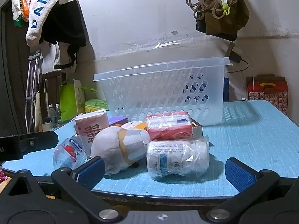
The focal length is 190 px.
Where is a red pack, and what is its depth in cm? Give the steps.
Position in the image: (169, 126)
Edge pixels: (146, 129), (192, 124)
Size in pixels = sqrt((192 - 146)**2 + (129 - 124)**2) = 46 px
True size ~ 5.5 cm
Distance from the camera = focal length * true size / size in pixels = 190 * 5.5 / 46 = 22.7 cm
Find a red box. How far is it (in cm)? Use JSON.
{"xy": [266, 93], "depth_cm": 101.1}
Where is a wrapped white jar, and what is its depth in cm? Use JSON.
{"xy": [178, 160], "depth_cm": 20.2}
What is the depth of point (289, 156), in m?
0.213
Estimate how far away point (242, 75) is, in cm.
106.9
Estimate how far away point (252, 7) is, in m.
0.927
